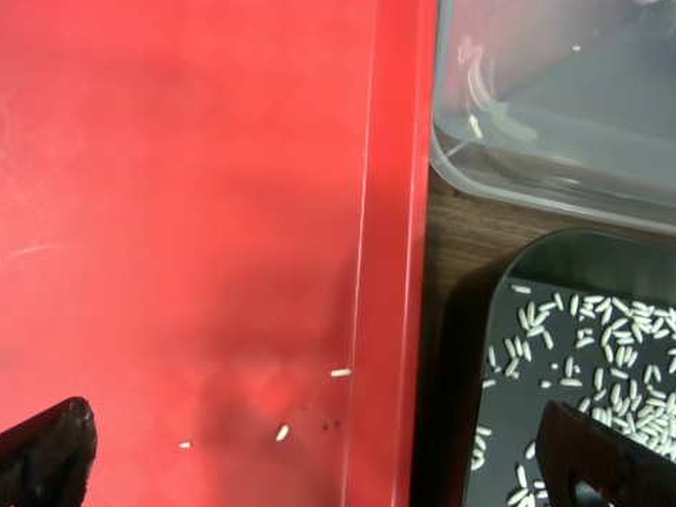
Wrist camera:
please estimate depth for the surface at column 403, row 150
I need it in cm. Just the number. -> 13.9
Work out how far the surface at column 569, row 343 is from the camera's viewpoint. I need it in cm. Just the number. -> 15.8
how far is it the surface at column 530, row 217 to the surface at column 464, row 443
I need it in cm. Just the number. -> 8.4
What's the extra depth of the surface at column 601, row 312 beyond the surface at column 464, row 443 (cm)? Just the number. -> 4.9
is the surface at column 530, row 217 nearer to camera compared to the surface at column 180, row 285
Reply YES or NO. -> NO
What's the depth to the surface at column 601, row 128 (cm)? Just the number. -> 16.6
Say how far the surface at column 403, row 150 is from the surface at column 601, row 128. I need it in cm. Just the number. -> 7.9
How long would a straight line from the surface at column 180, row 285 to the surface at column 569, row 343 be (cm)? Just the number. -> 12.8
